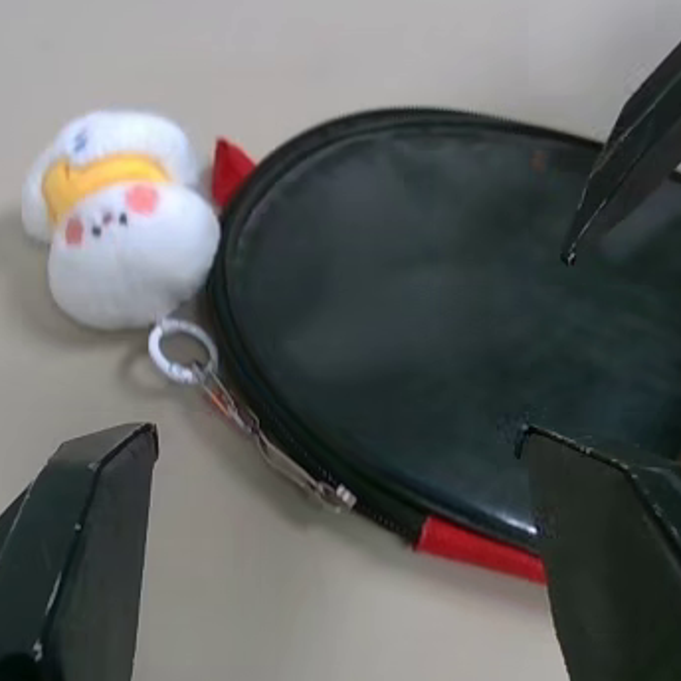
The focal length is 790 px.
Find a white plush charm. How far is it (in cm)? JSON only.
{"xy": [127, 226], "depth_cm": 19.8}
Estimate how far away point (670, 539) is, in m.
0.069
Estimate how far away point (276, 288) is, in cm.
22.4
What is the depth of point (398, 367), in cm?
21.2
